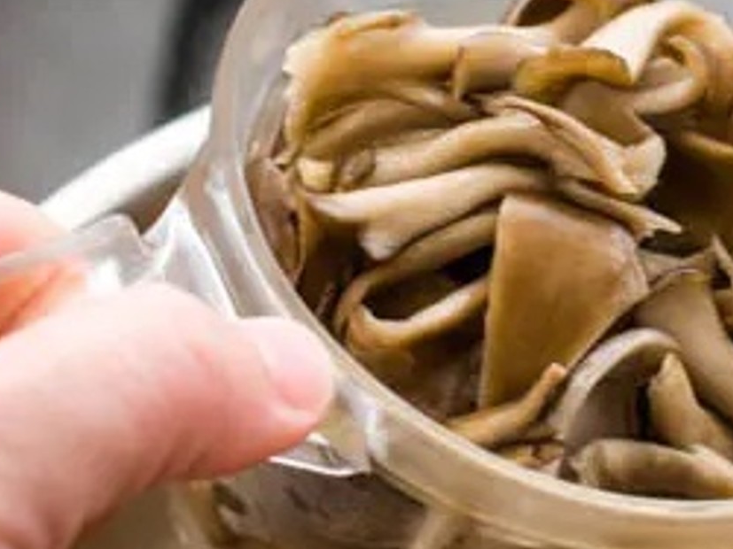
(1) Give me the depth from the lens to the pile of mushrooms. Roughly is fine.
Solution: 42 centimeters.
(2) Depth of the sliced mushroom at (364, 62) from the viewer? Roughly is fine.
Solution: 43 centimeters.
